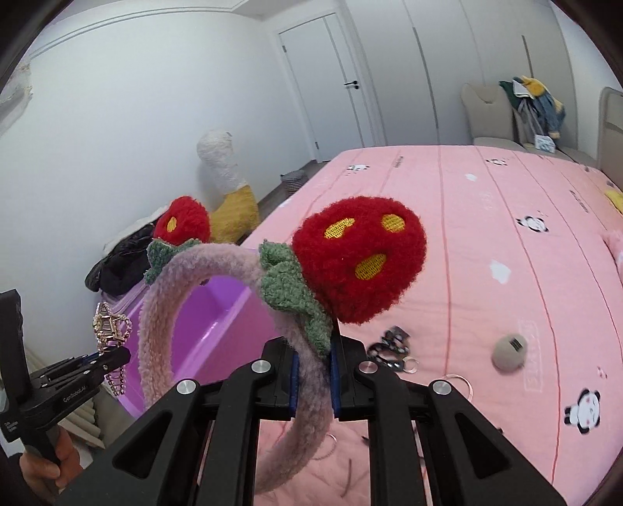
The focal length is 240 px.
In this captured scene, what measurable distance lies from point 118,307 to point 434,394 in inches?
50.58

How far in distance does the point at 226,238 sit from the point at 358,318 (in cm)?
163.6

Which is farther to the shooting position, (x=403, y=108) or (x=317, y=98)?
(x=317, y=98)

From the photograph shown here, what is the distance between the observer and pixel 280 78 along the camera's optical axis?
2315 mm

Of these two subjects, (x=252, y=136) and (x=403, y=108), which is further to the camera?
(x=252, y=136)

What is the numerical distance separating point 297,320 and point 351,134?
10.285 feet

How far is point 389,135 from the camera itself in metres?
1.98

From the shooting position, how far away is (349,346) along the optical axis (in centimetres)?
9.4

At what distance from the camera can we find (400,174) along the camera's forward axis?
988 millimetres

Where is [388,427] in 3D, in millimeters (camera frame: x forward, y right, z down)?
(51, 20, 43)

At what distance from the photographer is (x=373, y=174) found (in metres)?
1.05

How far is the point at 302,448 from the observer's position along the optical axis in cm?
8.8

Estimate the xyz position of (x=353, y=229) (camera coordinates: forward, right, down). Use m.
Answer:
(0.096, 0.016, -0.015)

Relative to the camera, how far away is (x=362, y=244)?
0.09m

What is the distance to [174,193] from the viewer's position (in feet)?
5.19

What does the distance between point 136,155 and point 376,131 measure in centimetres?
254.3

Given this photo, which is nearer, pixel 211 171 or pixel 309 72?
pixel 211 171

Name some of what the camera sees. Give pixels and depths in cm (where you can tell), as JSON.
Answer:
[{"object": "fluffy pink headband", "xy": [156, 343], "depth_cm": 12.0}, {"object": "grey puff", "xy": [510, 348], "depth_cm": 28.5}, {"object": "pink quilt", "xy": [506, 218], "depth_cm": 57.7}, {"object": "clip", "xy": [109, 331]}]
